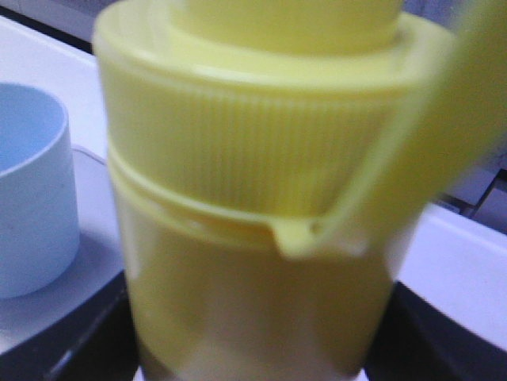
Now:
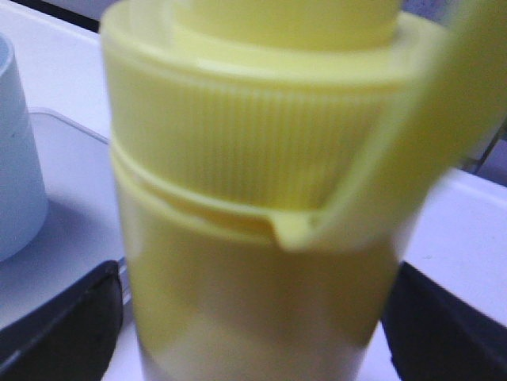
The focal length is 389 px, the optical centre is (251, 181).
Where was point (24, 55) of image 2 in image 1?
[54, 88]
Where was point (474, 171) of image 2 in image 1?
[470, 215]
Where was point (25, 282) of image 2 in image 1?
[59, 309]
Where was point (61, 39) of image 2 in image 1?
[88, 73]
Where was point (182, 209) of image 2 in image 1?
moved
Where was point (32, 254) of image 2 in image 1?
[66, 284]
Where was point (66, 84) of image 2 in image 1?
[93, 117]
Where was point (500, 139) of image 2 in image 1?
[494, 187]
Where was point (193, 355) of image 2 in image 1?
out of view
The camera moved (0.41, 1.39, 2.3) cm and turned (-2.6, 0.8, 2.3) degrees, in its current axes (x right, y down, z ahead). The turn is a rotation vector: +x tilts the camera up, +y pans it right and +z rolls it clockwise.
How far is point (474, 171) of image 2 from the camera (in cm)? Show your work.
In image 1: (470, 215)
Lens distortion: small
Corrected for the turn = (470, 215) rotated by (2.6, -0.8, -2.3) degrees = (463, 188)
Parallax in y = 188 - 171 = 17 px
Pixels from centre = 188 - 181 = 7 px
Depth = (focal length * move down - pixels from centre * move ahead) / parallax = (389 * 1.39 - 7 * 2.3) / 17 = (540.71 - 16.1) / 17 = 524.61 / 17 = 30.9 cm
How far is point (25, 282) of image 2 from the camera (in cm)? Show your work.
In image 1: (59, 309)
Lens distortion: small
Corrected for the turn = (59, 309) rotated by (2.6, -0.8, -2.3) degrees = (60, 298)
Parallax in x = 60 - 25 = 35 px
Pixels from centre = 60 - 251 = -191 px
Depth = (focal length * move right - pixels from centre * move ahead) / parallax = (389 * 0.41 - (-191) * 2.3) / 35 = (159.49 - (-439.3)) / 35 = 598.79 / 35 = 17.1 cm
